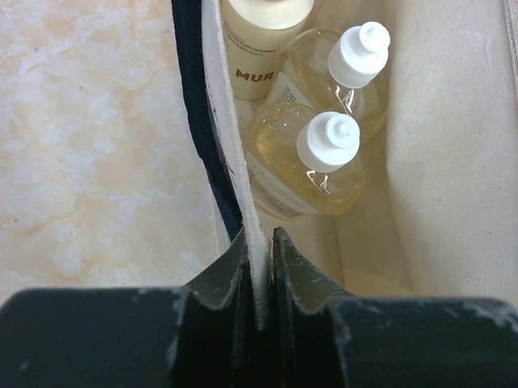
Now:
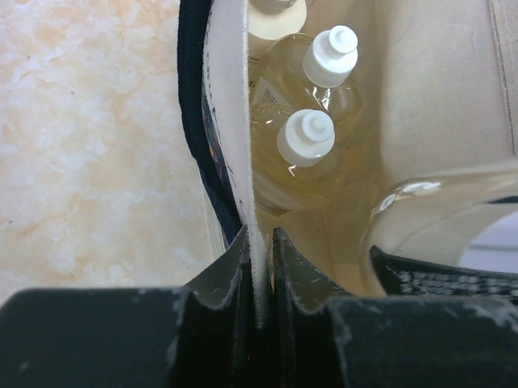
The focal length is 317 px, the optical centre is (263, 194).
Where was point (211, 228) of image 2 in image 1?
[220, 232]
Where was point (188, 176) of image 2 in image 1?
[199, 178]
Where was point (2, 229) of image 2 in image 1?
[8, 228]
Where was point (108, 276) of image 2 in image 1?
[114, 279]
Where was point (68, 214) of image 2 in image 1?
[74, 214]
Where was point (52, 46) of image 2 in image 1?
[60, 38]
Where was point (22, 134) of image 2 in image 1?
[28, 130]
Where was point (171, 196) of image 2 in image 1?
[181, 198]
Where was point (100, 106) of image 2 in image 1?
[109, 102]
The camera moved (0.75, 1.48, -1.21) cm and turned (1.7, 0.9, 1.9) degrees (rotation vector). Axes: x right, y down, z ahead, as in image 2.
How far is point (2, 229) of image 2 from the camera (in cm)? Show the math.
In image 1: (8, 228)
Lens distortion: small
Without the rotation = (8, 228) rotated by (-1.7, -0.9, -1.9) degrees = (0, 247)
Shift in y = 247 - 229 = 18 px
Pixels from centre = 247 - 194 = 53 px
Depth = (focal length * move down - pixels from centre * move ahead) / shift = (317 * 1.48 - 53 * (-1.21)) / 18 = (469.16 - (-64.13)) / 18 = 533.29 / 18 = 29.6 cm
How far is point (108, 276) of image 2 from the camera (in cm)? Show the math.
In image 1: (114, 279)
Lens distortion: small
Without the rotation = (114, 279) rotated by (-1.7, -0.9, -1.9) degrees = (110, 295)
Shift in y = 295 - 276 = 19 px
Pixels from centre = 295 - 194 = 101 px
Depth = (focal length * move down - pixels from centre * move ahead) / shift = (317 * 1.48 - 101 * (-1.21)) / 19 = (469.16 - (-122.21)) / 19 = 591.37 / 19 = 31.1 cm
